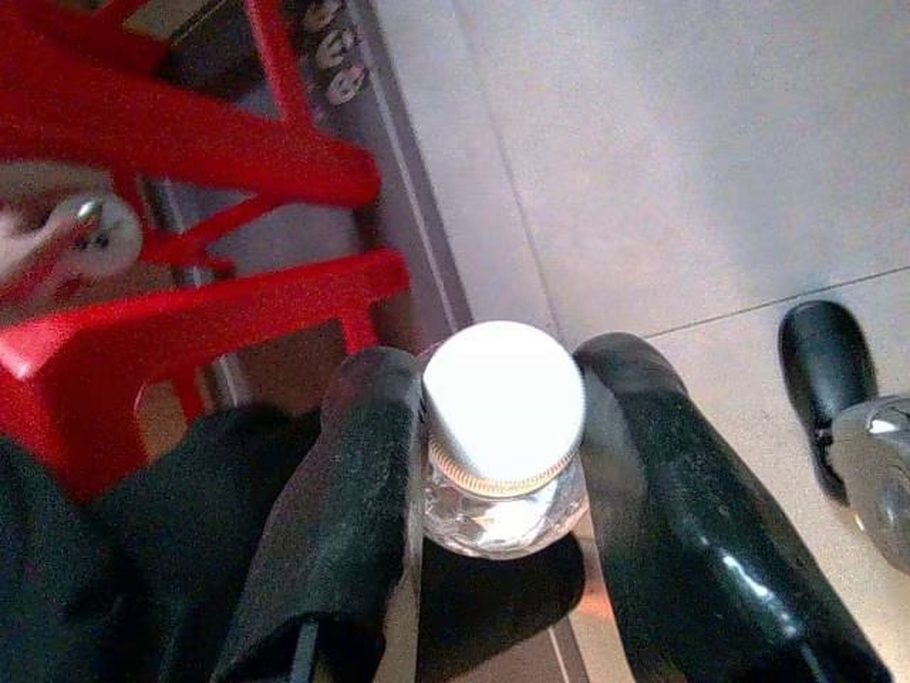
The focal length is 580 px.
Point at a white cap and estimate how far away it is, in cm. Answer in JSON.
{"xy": [504, 392], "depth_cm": 8.9}
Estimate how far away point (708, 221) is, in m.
0.608
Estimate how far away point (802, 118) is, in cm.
55.9
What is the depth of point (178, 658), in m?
0.211
